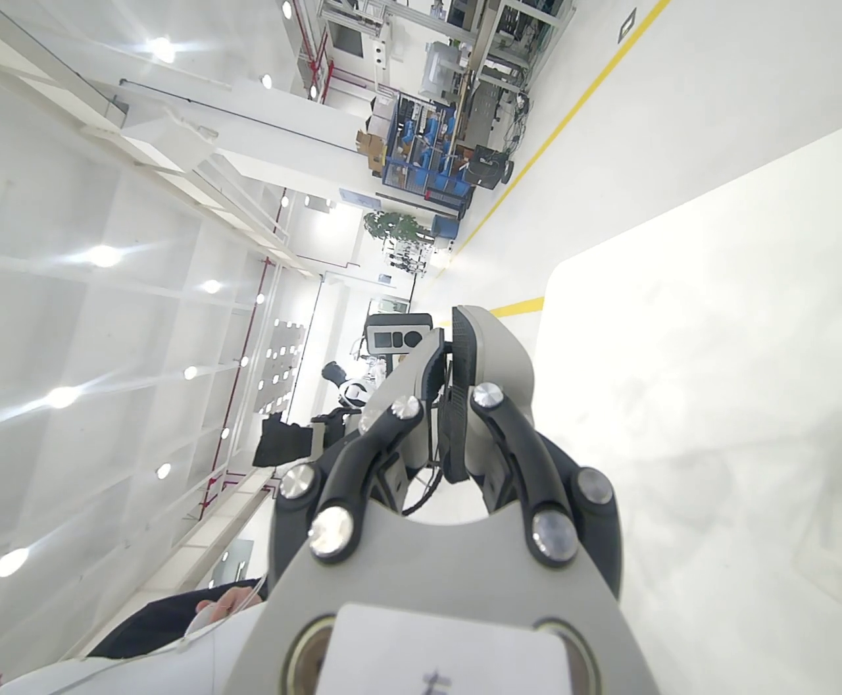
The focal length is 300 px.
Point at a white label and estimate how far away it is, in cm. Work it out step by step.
Location: (378, 650)
Edges: (328, 649), (564, 649)
Size in the image = 564 - 328 = 236 px
True size ≈ 3.6 cm
Distance from the camera = focal length × true size / size in the image = 300 × 3.6 / 236 = 4.6 cm
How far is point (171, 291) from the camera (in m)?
5.088
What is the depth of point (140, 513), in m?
4.872
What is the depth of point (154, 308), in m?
4.876
